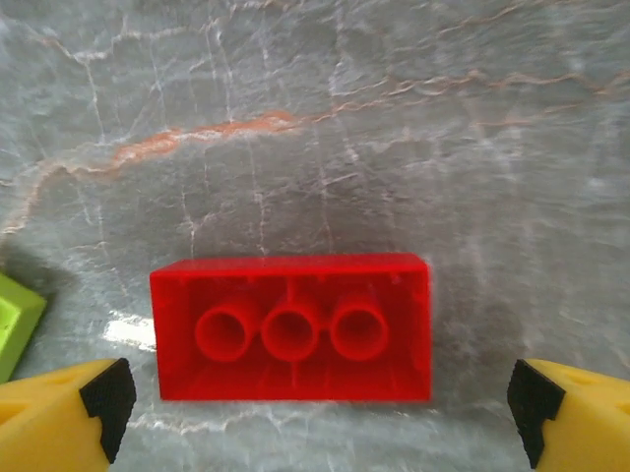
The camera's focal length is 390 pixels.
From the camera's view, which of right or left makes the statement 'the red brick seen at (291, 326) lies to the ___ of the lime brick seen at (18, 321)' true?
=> right
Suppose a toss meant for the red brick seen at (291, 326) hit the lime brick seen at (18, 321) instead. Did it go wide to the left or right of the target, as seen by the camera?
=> left
